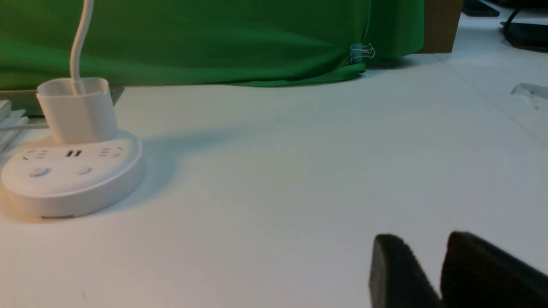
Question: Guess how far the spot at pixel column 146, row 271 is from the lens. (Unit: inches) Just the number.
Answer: 12.2

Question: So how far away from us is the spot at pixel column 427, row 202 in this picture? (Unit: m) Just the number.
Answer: 0.380

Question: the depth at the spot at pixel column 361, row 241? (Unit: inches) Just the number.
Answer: 13.2

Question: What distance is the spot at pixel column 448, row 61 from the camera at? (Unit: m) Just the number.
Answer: 0.712

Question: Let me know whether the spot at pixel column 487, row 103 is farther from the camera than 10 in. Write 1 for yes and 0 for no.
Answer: 1

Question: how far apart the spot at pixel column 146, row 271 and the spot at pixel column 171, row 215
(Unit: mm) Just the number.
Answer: 66

